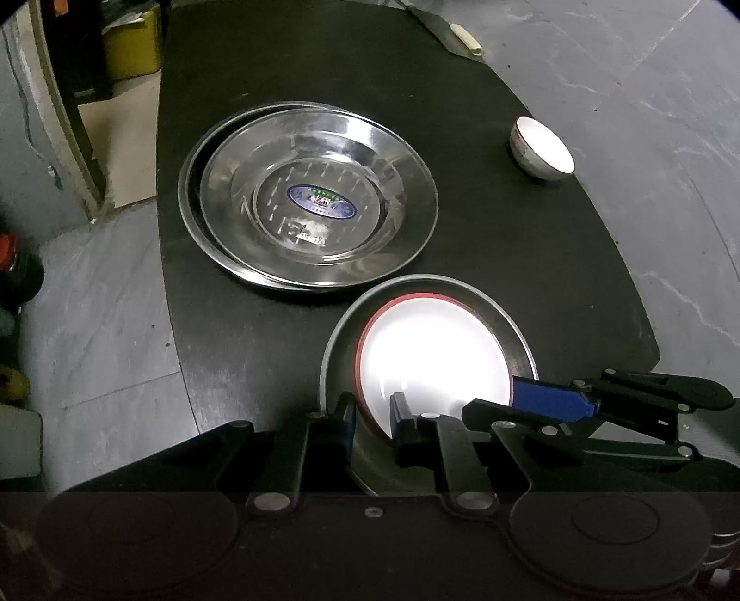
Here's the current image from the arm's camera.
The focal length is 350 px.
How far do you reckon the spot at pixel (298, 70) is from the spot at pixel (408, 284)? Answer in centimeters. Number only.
28
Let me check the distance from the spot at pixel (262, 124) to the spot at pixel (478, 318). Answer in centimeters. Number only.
20
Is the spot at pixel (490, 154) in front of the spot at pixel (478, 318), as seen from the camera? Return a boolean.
False
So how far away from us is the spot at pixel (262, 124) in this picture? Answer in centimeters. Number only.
21
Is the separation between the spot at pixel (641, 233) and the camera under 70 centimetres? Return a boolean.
True
